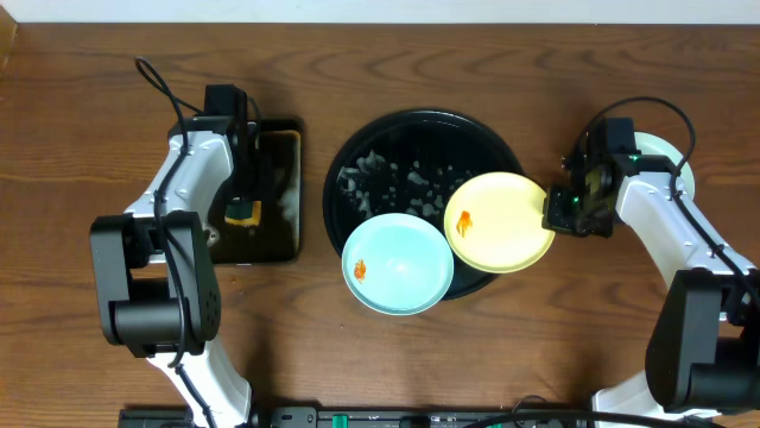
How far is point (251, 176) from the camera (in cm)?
80.3
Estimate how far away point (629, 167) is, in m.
0.621
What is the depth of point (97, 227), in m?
0.485
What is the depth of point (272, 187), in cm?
84.1
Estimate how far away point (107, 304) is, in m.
0.489
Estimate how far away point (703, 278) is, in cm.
45.3
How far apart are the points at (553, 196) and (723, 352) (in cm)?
37.1
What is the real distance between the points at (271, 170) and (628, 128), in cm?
51.5
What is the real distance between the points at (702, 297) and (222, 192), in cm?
65.2
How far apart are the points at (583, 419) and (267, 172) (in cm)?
56.6
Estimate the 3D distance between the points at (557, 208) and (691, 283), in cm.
35.9
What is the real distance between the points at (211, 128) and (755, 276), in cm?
57.8
